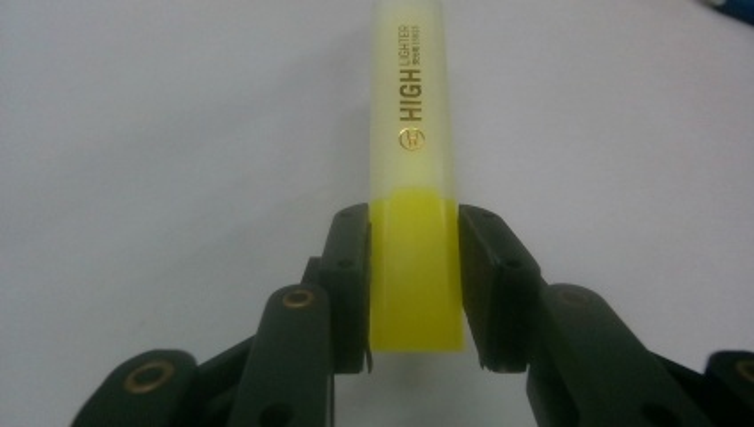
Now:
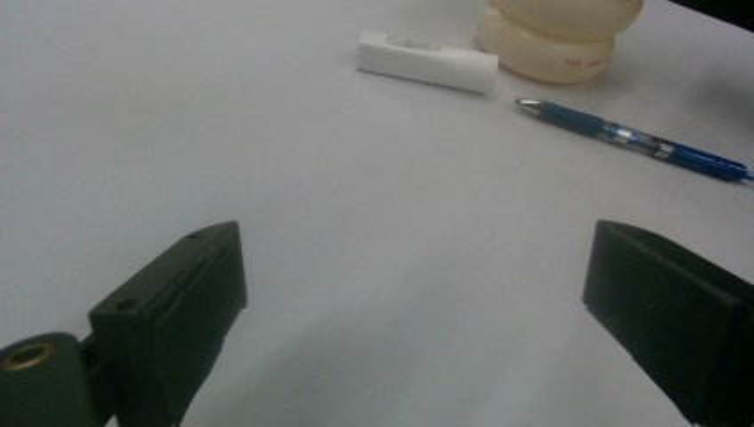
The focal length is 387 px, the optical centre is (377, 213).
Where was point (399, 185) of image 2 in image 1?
[559, 89]
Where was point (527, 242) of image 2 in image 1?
[684, 158]
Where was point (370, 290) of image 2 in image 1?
[536, 194]
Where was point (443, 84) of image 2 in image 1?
out of view
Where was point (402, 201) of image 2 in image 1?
[563, 107]
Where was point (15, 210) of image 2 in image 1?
[227, 100]
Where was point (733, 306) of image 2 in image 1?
on the gripper
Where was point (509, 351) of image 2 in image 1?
[658, 258]
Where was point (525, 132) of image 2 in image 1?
[697, 28]
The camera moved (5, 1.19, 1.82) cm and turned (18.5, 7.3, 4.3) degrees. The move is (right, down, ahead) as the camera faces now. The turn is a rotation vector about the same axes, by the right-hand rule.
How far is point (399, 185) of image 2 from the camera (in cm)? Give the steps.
Match in image 1: (559, 89)
Lens distortion: small
Corrected for the turn = (559, 89) rotated by (-18.5, -7.3, -4.3) degrees = (490, 211)
Shift in x = 490 - 399 = 91 px
Pixels from centre = 490 - 377 = 113 px
Depth = (focal length × move right - pixels from centre × move ahead) / shift = (387 × 5 - 113 × 1.82) / 91 = (1935 - 205.66) / 91 = 1729.34 / 91 = 19.0 cm
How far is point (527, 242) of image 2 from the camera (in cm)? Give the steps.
Match in image 1: (684, 158)
Lens distortion: small
Corrected for the turn = (684, 158) rotated by (-18.5, -7.3, -4.3) degrees = (610, 264)
Shift in x = 610 - 527 = 83 px
Pixels from centre = 610 - 377 = 233 px
Depth = (focal length × move right - pixels from centre × move ahead) / shift = (387 × 5 - 233 × 1.82) / 83 = (1935 - 424.06) / 83 = 1510.94 / 83 = 18.2 cm
